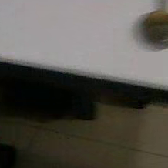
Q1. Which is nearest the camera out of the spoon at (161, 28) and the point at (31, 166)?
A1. The spoon at (161, 28)

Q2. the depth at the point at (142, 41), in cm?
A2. Around 26 cm

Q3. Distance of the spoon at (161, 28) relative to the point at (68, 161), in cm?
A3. Around 74 cm

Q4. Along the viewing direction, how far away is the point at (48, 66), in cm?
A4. Around 23 cm

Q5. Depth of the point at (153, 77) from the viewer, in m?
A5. Around 0.23 m

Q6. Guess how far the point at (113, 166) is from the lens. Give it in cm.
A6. Around 93 cm

